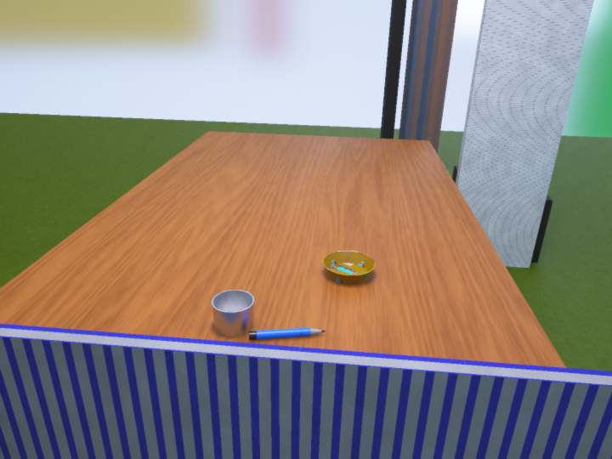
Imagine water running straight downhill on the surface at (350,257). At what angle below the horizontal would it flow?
65 deg.
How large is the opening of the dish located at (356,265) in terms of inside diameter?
10.5 centimetres.
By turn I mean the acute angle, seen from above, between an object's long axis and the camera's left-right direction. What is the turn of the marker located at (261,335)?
7 deg.
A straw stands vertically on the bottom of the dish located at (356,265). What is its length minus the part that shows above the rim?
2.4 centimetres.
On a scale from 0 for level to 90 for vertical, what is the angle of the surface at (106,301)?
0 deg.
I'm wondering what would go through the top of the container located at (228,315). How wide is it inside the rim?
6.7 centimetres.
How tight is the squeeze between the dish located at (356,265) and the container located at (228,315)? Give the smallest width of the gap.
19.5 centimetres.
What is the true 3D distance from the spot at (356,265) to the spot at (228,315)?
35.0 centimetres.
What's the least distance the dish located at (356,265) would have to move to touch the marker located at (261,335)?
16.1 centimetres.
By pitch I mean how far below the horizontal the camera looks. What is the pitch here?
24 deg.
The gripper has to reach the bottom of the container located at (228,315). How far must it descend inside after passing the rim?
4.9 centimetres.
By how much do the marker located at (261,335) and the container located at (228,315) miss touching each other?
0.7 centimetres.
